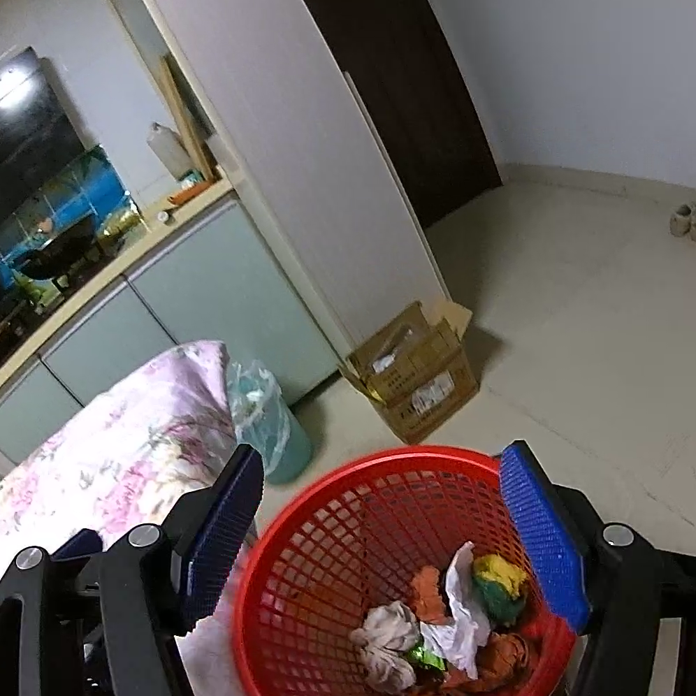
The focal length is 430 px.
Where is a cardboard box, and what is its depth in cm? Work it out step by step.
Position in the image: (411, 369)
Edge pixels: (375, 407), (466, 329)
Span in the image = √((466 - 375)² + (407 - 329)²) = 120 px
Real span ≈ 30.2 cm
Depth = focal length × real span / span in the image = 430 × 30.2 / 120 = 108.2 cm
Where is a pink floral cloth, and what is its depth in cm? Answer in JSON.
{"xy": [150, 441], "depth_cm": 38.7}
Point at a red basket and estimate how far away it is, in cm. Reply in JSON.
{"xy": [344, 549], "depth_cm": 29.6}
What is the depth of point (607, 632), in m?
0.049
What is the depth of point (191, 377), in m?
0.511
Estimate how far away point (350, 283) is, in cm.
106.0
